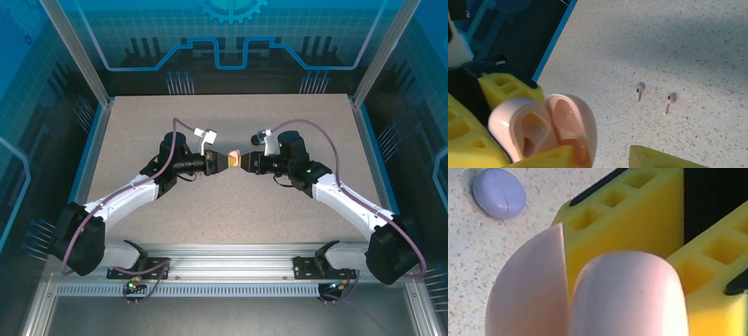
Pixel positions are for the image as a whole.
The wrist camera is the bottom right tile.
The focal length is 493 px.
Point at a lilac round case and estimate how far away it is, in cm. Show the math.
Position in the image: (498, 191)
Edge pixels: (479, 173), (519, 213)
Size in pixels = √((519 − 479)² + (213 − 173)²) = 57 px
Physical size ≈ 4.8 cm
Depth = focal length × physical size ÷ size in pixels = 493 × 4.8 ÷ 57 = 41.5 cm
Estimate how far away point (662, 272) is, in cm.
8.3
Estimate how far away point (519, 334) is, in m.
0.110
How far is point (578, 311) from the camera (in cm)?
7.8
